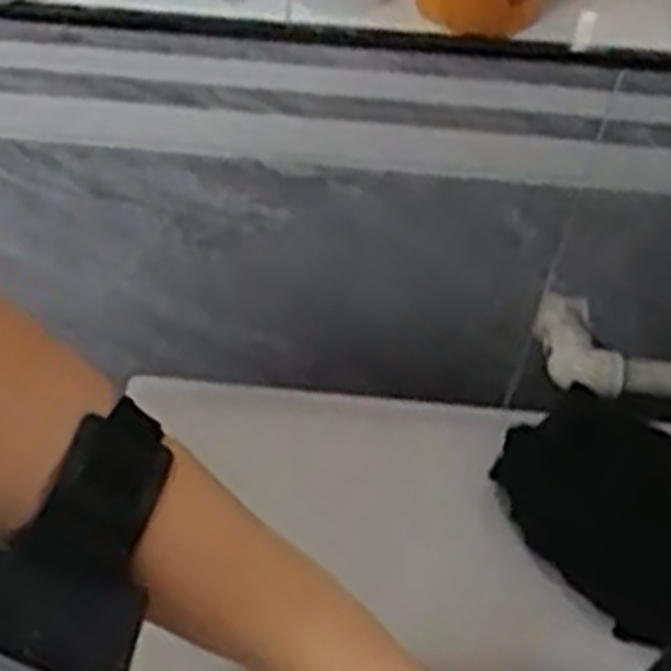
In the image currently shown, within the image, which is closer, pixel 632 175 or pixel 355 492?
pixel 355 492

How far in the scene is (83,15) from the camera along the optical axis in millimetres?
752

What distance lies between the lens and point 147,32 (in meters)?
0.757

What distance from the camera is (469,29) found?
33.57 inches

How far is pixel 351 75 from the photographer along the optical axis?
2.632 ft

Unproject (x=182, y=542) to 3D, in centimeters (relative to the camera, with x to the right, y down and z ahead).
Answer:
(-5.5, 7.4, 43.4)

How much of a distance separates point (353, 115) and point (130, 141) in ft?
0.515

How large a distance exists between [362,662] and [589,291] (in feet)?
2.037

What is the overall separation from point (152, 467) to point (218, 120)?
425 millimetres

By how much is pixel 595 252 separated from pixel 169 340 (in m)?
0.347

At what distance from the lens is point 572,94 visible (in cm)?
84.1

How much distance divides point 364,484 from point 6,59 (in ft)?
1.163

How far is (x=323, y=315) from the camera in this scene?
989 millimetres

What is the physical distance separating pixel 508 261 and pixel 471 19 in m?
0.214

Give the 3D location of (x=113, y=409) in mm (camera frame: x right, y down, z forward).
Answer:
(-83, 28, 443)

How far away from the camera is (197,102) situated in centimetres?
79.7

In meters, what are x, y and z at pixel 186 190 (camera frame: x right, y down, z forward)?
(-0.109, -0.106, 0.869)

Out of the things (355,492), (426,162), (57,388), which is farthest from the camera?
(426,162)

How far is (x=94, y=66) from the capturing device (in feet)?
2.513

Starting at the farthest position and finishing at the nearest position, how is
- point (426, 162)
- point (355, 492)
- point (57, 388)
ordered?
point (426, 162)
point (355, 492)
point (57, 388)

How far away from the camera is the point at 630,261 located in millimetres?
962

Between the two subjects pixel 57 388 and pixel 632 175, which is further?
pixel 632 175

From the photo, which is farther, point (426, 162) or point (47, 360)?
point (426, 162)
